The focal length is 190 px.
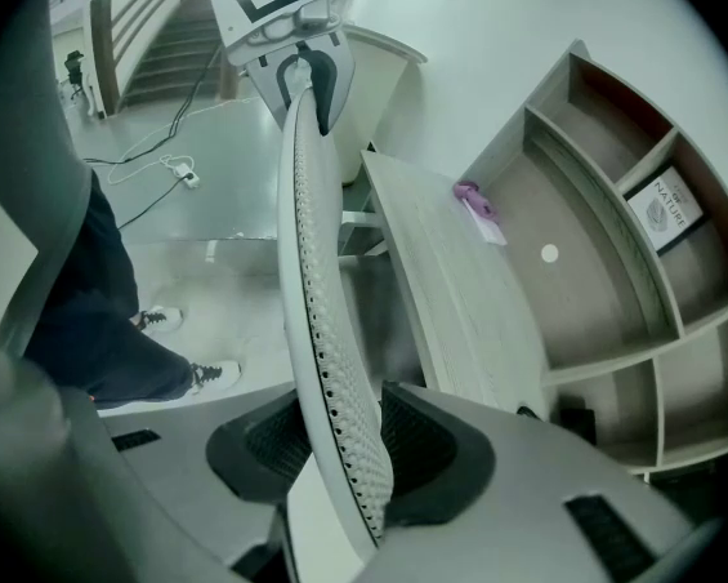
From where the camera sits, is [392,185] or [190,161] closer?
[392,185]

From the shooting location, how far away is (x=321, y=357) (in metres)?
0.075

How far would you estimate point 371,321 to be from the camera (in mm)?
579

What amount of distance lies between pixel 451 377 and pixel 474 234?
0.404m

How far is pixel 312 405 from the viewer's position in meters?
0.067

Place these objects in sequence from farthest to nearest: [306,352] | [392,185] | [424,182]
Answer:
[424,182], [392,185], [306,352]

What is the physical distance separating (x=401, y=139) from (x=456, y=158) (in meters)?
0.489

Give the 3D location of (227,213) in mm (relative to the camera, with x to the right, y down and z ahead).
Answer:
(-607, -345, 710)

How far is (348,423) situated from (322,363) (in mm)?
26

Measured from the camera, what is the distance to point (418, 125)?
2.758 feet

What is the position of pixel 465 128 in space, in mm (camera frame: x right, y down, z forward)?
(433, -668, 605)

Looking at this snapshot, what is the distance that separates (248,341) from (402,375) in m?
0.703

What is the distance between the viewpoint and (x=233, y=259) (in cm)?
78.8

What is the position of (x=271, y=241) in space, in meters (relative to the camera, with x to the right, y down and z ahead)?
(-0.394, -0.210, 0.756)

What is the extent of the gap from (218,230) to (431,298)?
0.851m

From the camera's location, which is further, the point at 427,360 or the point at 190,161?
the point at 190,161

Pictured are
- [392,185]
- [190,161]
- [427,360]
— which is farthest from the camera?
[190,161]

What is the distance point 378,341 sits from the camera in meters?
0.562

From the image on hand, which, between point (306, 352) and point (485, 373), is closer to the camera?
point (306, 352)

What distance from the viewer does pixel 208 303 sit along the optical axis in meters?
0.787

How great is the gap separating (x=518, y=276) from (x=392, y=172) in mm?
489

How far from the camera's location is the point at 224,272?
2.781 ft

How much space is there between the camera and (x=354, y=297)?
1.941 ft
